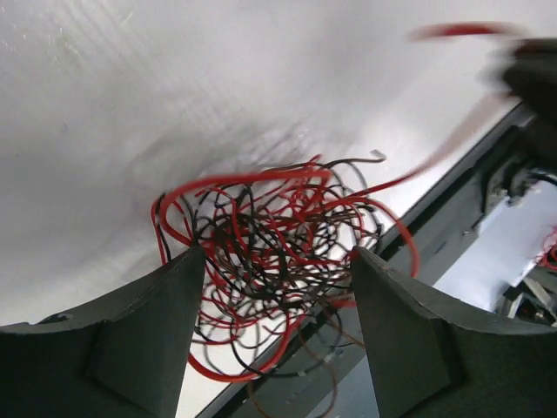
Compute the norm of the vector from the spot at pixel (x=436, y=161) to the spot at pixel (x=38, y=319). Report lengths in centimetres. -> roughly 28.2 cm
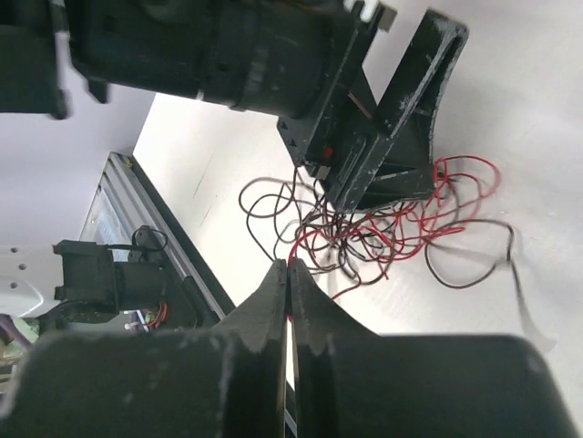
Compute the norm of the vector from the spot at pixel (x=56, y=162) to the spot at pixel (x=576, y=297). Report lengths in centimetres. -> roughly 72.6 cm
